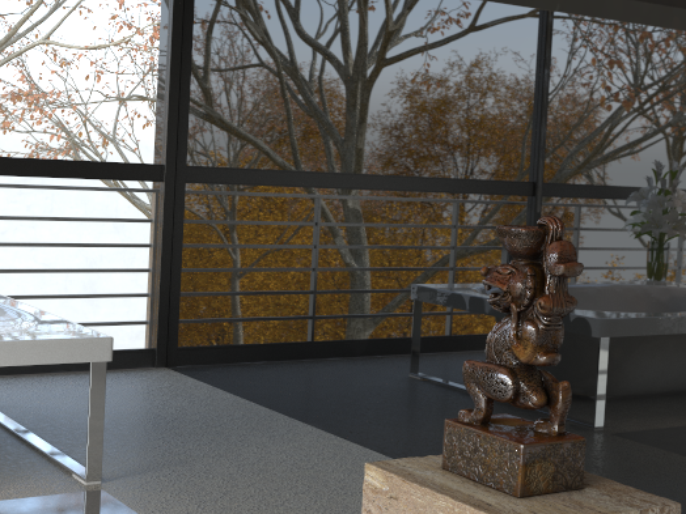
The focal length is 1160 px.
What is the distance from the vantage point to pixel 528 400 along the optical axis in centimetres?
164

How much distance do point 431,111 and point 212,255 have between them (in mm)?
1775

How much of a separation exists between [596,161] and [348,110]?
1364 millimetres

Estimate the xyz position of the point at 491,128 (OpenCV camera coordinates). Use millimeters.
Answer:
(518, -450, 4103)

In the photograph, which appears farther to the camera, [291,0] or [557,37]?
[291,0]

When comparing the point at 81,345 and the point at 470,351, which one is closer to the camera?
the point at 81,345

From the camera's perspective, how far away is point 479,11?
4.15 metres

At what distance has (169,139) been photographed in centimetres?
604

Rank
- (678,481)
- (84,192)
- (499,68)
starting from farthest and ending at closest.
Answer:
(84,192) → (499,68) → (678,481)

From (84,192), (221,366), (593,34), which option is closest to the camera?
(593,34)

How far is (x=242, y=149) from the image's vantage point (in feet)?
18.1

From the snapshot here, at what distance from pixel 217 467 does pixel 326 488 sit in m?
0.44

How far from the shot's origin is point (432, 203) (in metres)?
4.36

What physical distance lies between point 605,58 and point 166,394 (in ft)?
9.04

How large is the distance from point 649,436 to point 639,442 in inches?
1.8

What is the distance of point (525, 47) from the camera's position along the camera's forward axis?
3.96 meters

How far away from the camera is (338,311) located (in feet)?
16.0

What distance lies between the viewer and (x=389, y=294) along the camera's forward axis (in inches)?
180

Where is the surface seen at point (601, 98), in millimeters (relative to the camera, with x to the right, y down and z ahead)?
(806, -497, 3692)

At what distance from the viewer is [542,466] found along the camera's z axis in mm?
1599

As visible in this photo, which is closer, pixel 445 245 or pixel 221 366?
pixel 445 245

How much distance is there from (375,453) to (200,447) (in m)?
0.69

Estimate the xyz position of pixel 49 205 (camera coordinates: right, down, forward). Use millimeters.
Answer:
(-1922, -333, 7472)
